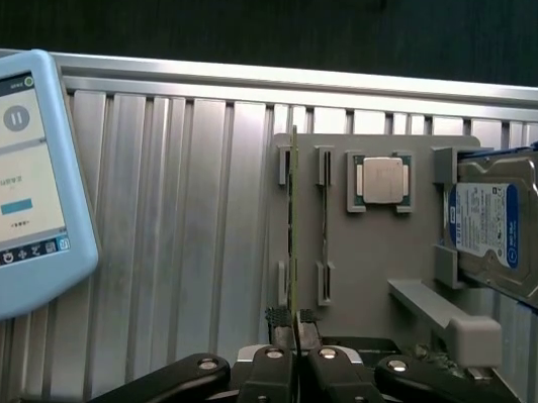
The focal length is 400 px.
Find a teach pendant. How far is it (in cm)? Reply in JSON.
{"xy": [1, 184], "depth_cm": 35.4}
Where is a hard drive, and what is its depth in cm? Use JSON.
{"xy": [502, 229], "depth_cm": 28.6}
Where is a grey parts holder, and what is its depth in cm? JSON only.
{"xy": [375, 266], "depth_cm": 38.2}
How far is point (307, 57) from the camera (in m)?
1.232
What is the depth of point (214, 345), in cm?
38.6
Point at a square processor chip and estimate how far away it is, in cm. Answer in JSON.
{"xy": [384, 182], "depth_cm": 37.2}
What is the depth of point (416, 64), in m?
1.248
